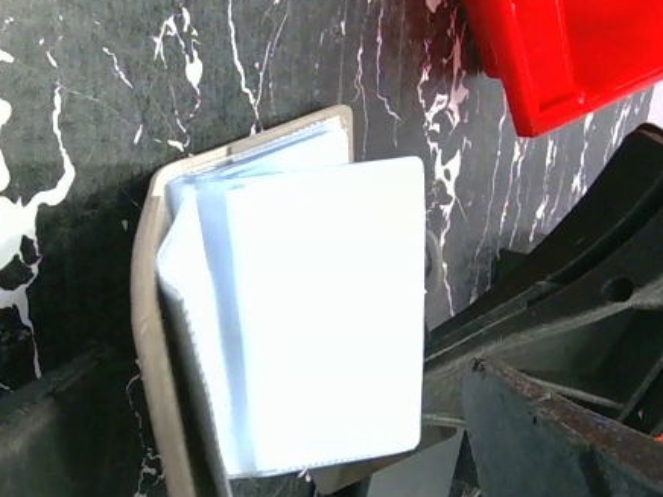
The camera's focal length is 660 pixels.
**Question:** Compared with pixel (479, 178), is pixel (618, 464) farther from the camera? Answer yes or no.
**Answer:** No

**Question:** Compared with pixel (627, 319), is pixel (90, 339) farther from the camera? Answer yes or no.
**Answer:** No

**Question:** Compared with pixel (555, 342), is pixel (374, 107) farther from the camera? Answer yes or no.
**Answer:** Yes

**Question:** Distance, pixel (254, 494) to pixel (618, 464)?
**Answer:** 172 millimetres

